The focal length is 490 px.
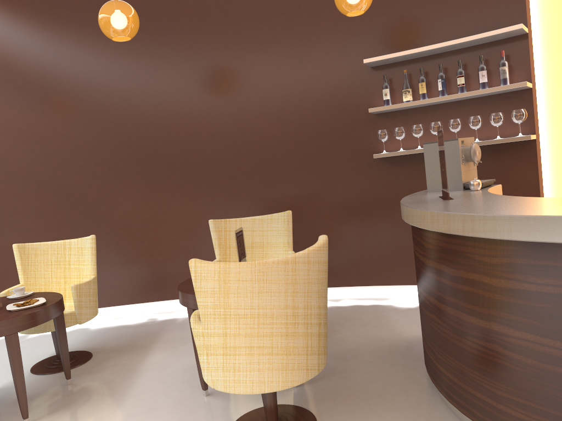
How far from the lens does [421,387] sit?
9.44 feet

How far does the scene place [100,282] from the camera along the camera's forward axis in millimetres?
5335

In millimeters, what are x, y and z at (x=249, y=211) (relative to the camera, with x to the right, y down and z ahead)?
(-334, 9, 5145)

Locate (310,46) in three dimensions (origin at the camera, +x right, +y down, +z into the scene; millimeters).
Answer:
(296, -1622, 4820)

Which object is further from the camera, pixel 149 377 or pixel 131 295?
pixel 131 295

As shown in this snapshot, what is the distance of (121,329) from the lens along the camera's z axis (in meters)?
4.81

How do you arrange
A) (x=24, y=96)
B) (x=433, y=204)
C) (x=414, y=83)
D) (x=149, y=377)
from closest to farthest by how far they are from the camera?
(x=433, y=204) < (x=149, y=377) < (x=414, y=83) < (x=24, y=96)

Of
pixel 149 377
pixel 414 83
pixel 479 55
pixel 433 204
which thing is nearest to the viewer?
pixel 433 204

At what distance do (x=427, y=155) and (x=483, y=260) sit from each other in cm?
136

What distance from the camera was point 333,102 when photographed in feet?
15.8

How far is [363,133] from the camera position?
4.76 meters

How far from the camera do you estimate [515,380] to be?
202cm

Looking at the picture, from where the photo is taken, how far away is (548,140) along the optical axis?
4.71m

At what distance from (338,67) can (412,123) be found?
2.98 feet

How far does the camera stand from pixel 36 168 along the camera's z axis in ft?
17.1

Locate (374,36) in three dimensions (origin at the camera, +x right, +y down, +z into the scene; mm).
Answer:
(881, -1650, 4608)

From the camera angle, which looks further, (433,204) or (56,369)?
(56,369)

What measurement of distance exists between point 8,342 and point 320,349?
6.26 ft

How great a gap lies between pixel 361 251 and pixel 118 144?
9.18ft

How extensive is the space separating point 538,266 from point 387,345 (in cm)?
191

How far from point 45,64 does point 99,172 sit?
49.5 inches

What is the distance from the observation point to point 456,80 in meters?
4.34

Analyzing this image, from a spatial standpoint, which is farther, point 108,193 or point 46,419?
point 108,193
